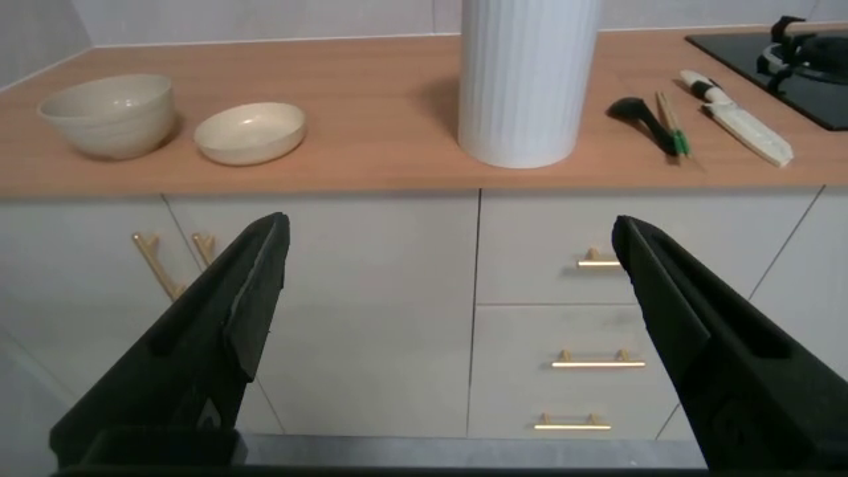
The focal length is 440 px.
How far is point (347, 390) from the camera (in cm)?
81.1
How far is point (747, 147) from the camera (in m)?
0.516
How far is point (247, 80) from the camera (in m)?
0.734
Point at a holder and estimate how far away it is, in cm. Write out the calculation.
Location: (528, 80)
Endpoints: (461, 80), (588, 85)
Size in pixels = sqrt((588 - 461)**2 + (85 - 80)**2) = 127 px
True size ~ 13.1 cm
Distance from the camera = focal length * true size / size in pixels = 440 * 13.1 / 127 = 45.4 cm
